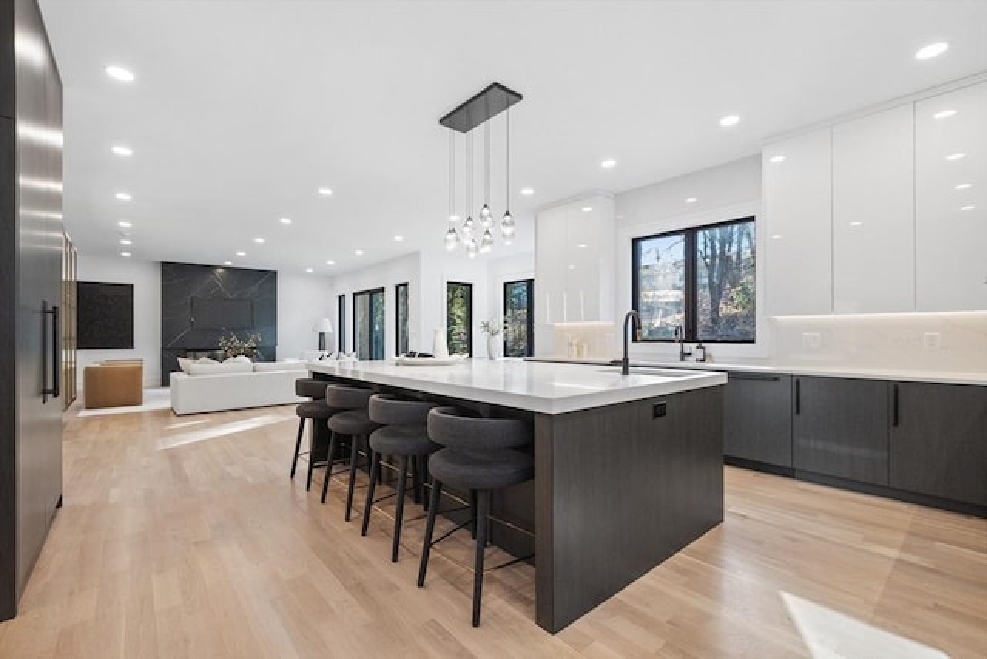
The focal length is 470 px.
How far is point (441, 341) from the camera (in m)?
3.819
